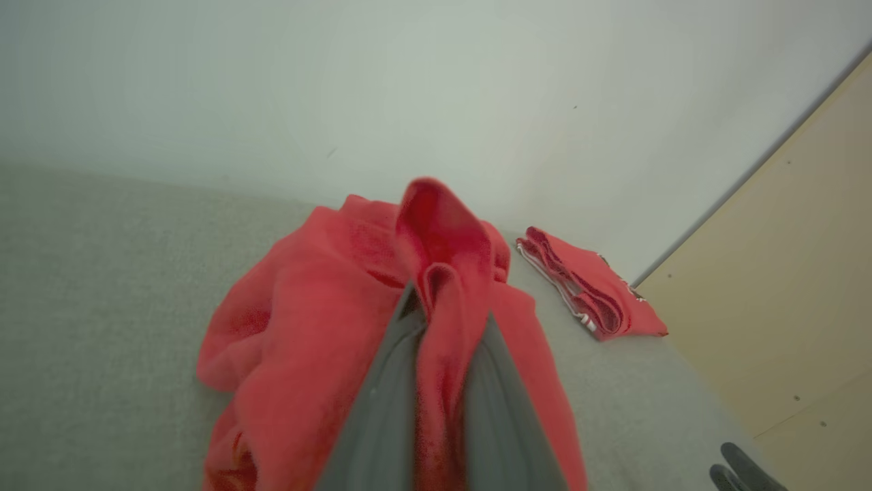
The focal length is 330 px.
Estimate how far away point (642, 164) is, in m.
0.772
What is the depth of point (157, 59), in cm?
31.7
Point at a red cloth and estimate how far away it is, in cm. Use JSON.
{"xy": [597, 294], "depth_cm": 37.7}
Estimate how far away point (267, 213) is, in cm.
28.9
